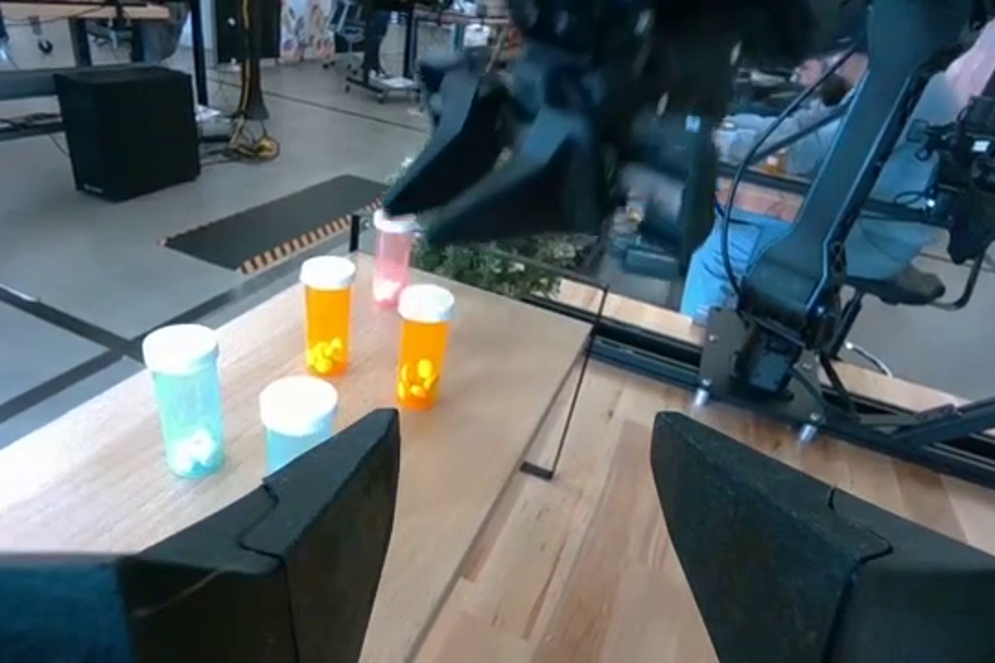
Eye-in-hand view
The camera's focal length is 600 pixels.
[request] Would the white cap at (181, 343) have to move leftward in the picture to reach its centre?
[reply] No
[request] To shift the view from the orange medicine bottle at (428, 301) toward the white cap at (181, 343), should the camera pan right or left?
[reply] Left
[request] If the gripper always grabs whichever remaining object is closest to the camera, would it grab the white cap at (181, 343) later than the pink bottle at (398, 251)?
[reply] No
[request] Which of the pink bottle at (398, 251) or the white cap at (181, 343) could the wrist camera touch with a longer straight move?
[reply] The pink bottle
